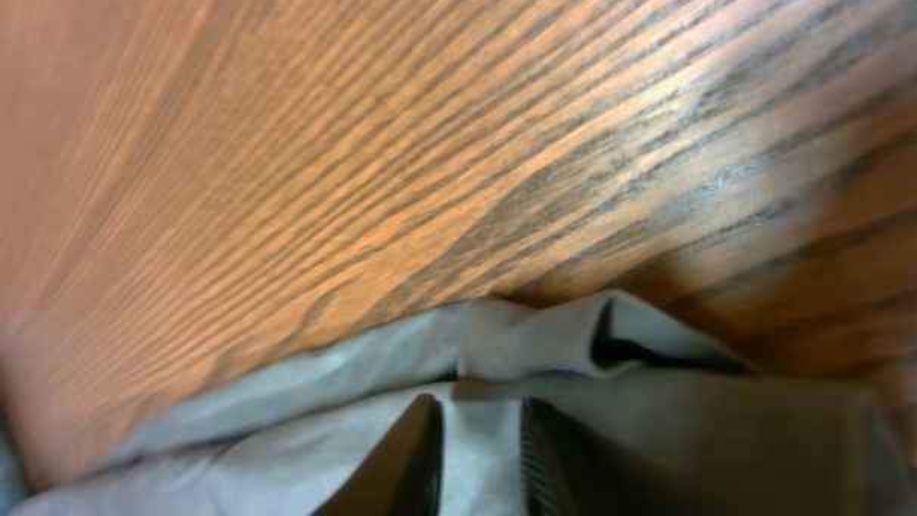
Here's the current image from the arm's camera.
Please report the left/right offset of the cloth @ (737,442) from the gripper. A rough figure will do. right by 0.05 m
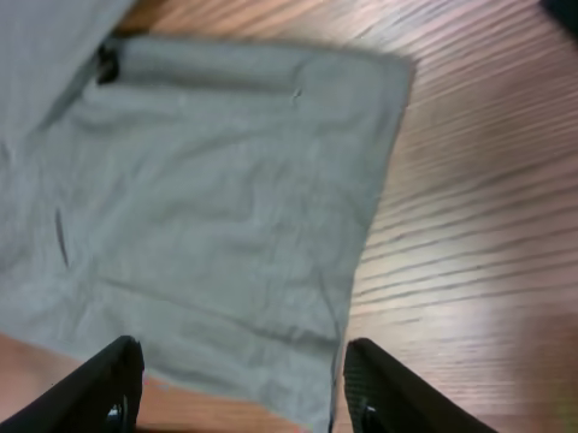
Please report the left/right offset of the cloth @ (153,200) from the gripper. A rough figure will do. left by 0.07 m
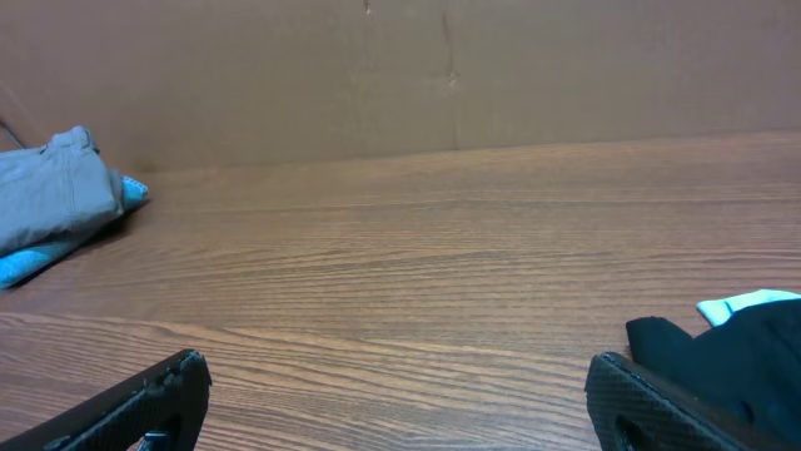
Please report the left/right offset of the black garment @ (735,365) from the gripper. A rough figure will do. right by 0.20 m
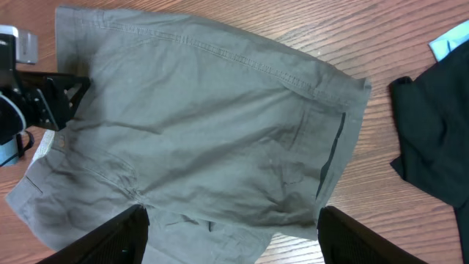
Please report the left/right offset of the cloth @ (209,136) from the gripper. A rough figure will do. left by 0.04 m
